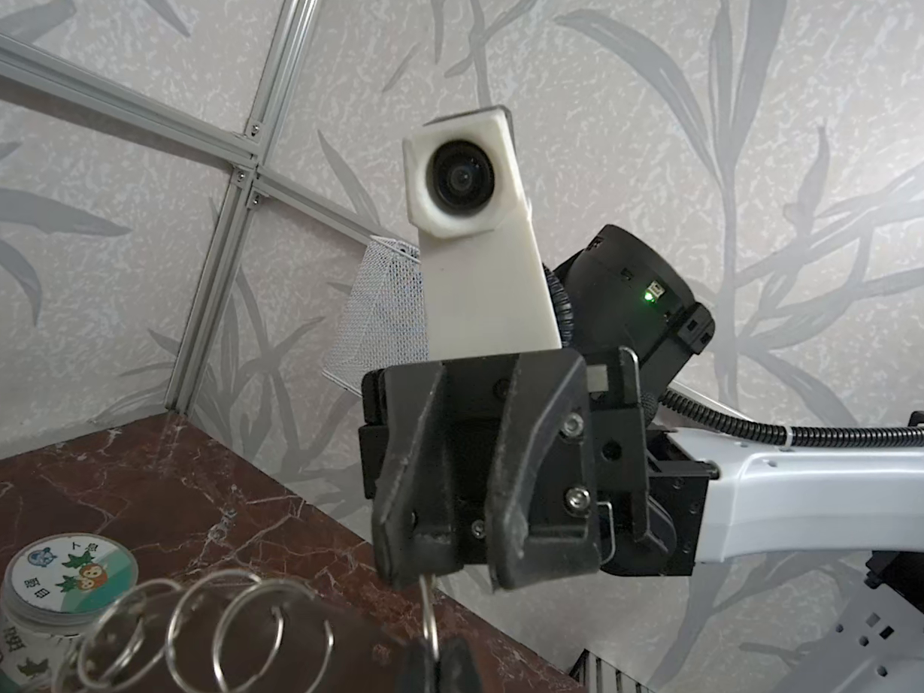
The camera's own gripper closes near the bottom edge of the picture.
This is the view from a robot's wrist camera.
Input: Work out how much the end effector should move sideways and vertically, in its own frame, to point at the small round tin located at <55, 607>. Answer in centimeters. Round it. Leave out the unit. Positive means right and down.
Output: -26, 20
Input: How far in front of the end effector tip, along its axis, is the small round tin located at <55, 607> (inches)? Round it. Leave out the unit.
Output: 7
